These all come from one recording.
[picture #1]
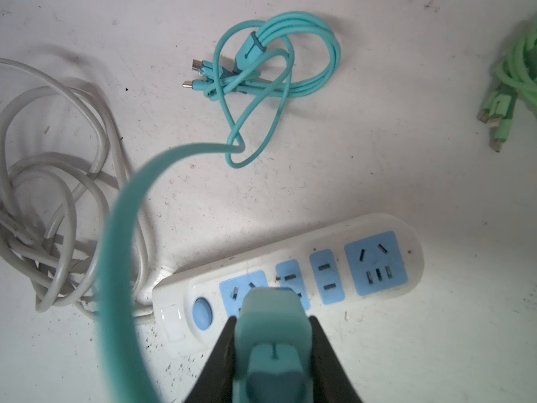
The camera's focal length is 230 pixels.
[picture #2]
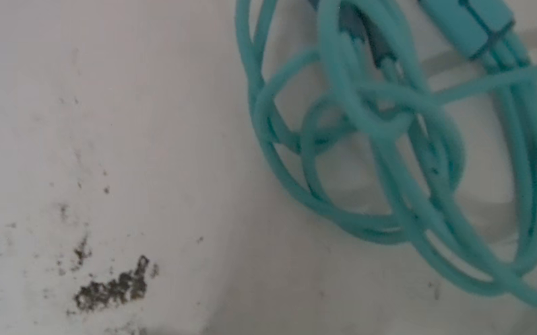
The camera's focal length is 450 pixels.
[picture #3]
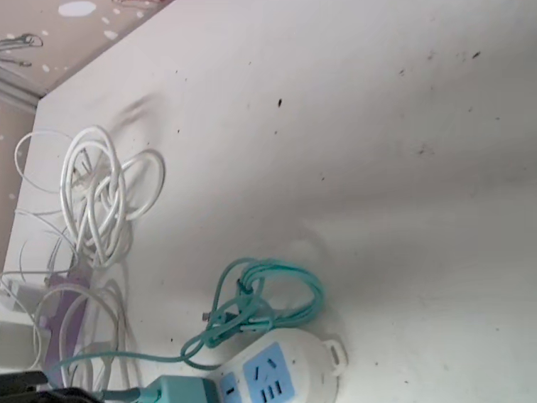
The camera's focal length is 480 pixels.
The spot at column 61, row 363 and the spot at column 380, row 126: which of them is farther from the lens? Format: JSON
{"result": "spot at column 61, row 363"}
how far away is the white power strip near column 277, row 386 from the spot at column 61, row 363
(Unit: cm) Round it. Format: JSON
{"result_cm": 32}
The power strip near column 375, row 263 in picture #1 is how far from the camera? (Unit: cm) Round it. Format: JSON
{"result_cm": 15}
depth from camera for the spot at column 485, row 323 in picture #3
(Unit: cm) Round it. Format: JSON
{"result_cm": 25}
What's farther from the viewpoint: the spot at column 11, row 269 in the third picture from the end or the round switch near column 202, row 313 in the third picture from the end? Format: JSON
{"result": "spot at column 11, row 269 in the third picture from the end"}
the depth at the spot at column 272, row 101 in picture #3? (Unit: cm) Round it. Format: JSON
{"result_cm": 41}
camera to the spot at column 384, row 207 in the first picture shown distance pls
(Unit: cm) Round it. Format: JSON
{"result_cm": 17}
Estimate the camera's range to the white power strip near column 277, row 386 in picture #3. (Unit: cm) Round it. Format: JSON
{"result_cm": 29}
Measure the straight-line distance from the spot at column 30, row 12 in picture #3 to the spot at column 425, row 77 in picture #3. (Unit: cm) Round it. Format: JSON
{"result_cm": 61}
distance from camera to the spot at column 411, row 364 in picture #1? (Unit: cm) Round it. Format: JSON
{"result_cm": 18}
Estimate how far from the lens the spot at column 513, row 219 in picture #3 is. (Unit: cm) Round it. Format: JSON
{"result_cm": 26}
